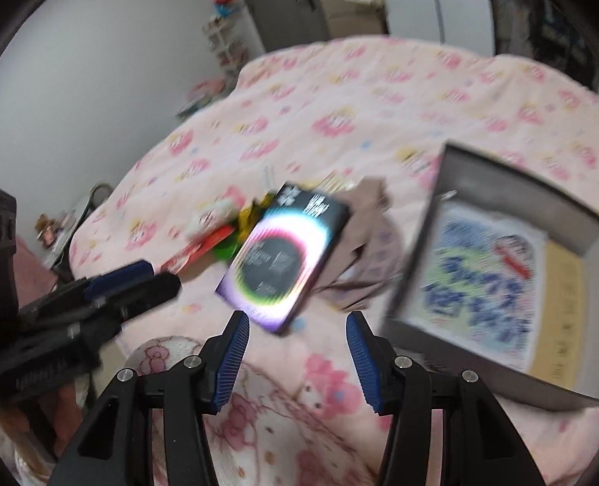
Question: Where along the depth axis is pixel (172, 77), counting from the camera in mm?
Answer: about 1529 mm

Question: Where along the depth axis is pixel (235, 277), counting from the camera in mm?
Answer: about 288 mm

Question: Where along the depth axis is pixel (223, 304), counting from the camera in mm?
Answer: about 302 mm

